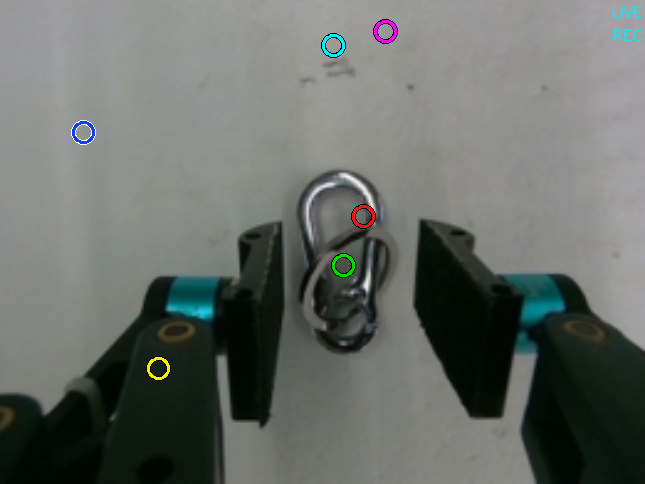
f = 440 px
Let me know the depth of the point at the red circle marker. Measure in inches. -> 4.9
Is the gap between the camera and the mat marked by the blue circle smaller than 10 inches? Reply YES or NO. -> YES
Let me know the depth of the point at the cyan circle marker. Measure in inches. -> 4.9
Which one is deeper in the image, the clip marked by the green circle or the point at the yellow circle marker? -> clip marked by the green circle
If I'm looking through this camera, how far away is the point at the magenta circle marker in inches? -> 4.9
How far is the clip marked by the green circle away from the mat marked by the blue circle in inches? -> 3.3
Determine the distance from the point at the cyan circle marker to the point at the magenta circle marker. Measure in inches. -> 0.6
